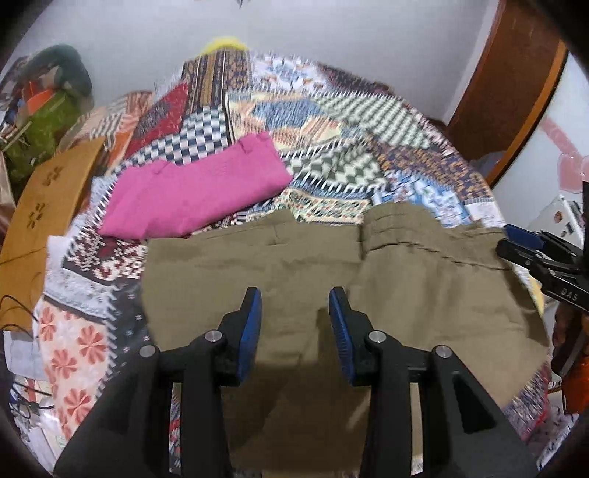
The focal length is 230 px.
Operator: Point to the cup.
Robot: Not in the image
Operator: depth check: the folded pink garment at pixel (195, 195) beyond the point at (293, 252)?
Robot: Yes
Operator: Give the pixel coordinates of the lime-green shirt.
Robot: No lime-green shirt visible
